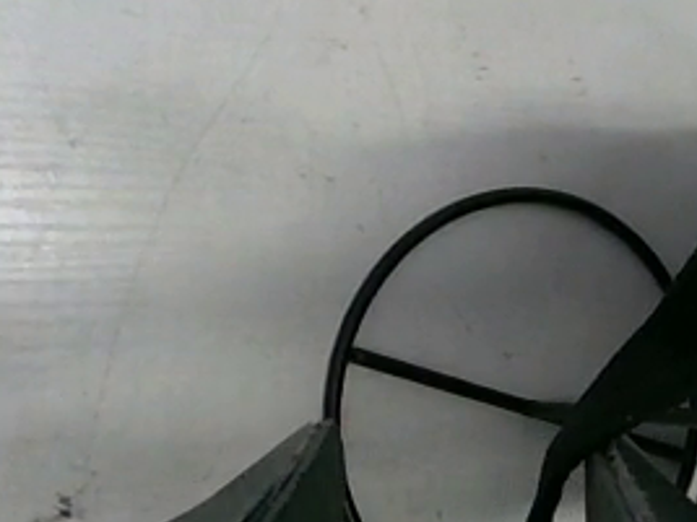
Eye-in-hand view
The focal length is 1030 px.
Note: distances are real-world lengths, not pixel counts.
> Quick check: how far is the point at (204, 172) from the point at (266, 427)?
2.9 inches
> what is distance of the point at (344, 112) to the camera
12.1 inches
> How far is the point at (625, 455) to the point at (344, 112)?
7.8 inches
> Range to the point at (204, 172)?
11.4 inches
